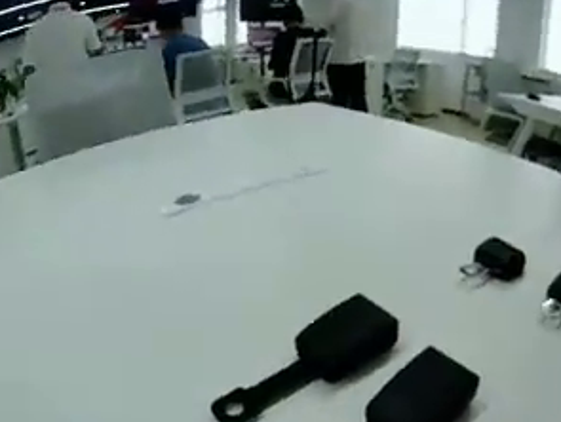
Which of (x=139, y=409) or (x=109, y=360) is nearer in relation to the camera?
(x=139, y=409)

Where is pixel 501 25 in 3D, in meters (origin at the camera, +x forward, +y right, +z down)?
(3.853, 2.461, -2.268)

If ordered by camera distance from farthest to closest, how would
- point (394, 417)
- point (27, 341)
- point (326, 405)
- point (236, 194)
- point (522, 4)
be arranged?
point (522, 4), point (236, 194), point (27, 341), point (326, 405), point (394, 417)

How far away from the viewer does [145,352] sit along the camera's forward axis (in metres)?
0.327

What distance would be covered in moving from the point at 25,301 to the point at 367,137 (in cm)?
65.6

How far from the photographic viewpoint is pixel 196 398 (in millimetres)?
279

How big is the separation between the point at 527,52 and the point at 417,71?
4.347ft

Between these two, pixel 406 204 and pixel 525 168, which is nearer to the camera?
pixel 406 204

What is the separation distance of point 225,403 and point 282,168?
0.455m

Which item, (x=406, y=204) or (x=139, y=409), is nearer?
(x=139, y=409)

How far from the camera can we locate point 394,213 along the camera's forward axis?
0.494 meters

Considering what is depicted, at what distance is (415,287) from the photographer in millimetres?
365

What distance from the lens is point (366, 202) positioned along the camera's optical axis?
530 mm

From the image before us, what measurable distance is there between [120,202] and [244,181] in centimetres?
20.8

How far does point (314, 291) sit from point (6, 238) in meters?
0.549

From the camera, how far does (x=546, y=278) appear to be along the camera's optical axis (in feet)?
1.142

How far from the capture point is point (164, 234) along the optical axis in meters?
0.512

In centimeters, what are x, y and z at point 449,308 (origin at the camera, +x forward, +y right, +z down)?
(33.3, 15.2, 8.7)

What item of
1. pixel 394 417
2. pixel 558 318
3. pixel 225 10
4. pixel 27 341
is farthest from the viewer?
pixel 225 10

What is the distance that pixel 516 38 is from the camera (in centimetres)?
374.0

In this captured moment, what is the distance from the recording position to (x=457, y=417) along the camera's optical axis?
0.220 meters

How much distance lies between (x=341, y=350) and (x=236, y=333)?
0.102 m

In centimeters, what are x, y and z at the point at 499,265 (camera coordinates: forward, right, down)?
(36.1, 22.0, 5.1)
